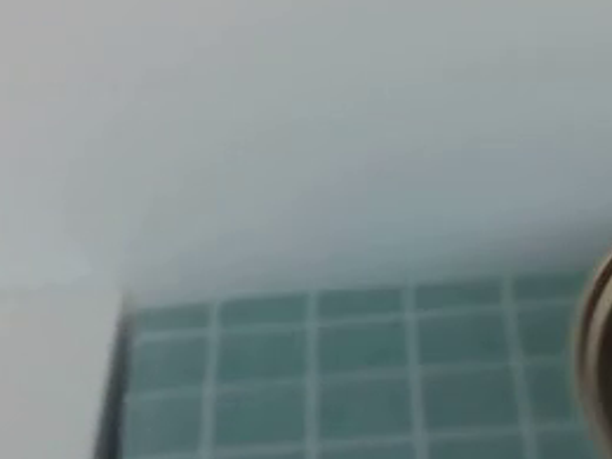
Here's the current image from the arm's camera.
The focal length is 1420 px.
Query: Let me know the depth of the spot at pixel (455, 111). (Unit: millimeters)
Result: 681
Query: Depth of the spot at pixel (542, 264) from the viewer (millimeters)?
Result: 740
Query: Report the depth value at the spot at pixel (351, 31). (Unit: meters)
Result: 0.655
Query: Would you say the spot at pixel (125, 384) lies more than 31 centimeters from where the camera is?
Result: yes
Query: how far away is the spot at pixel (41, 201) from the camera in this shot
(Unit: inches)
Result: 28.4
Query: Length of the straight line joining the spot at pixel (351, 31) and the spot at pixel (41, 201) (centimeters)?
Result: 18.4
